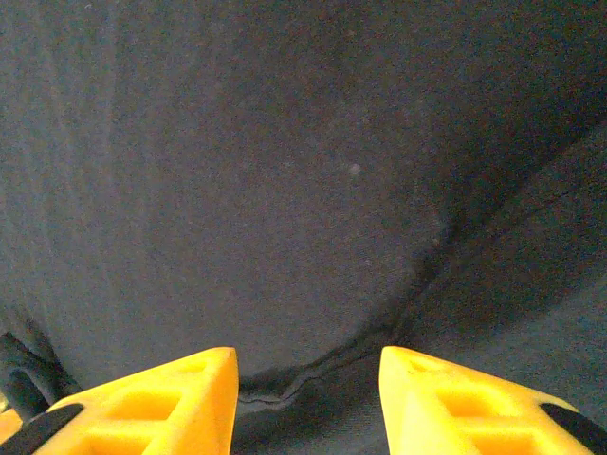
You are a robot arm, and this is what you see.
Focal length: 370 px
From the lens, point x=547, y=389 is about 0.124m away.
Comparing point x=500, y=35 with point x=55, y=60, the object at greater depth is point x=55, y=60.
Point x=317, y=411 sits 0.187m from the camera.
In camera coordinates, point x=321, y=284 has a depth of 0.154m.
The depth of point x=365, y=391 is 0.163m.
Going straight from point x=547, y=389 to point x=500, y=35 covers 0.113m.
